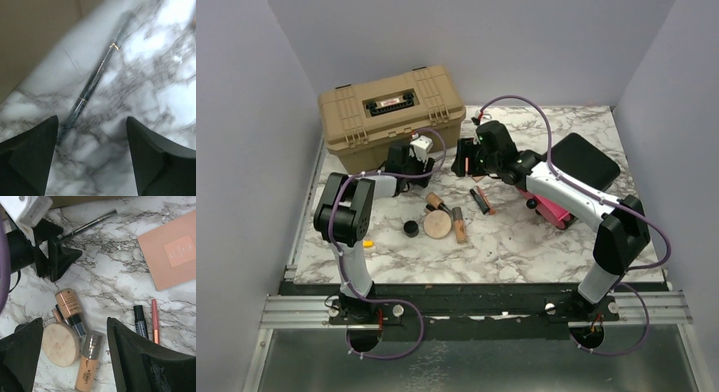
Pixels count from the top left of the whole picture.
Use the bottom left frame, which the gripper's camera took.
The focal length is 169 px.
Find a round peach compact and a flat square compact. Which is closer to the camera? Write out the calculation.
Round peach compact: pixel (59, 344), depth ≈ 33.1 cm
Flat square compact: pixel (182, 250), depth ≈ 26.4 cm
Compare the depths: 26.4 < 33.1
Closer: flat square compact
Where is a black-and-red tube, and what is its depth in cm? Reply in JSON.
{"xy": [140, 321], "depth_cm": 28.1}
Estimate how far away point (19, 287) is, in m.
0.399
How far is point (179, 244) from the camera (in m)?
0.265
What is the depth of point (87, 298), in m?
0.335
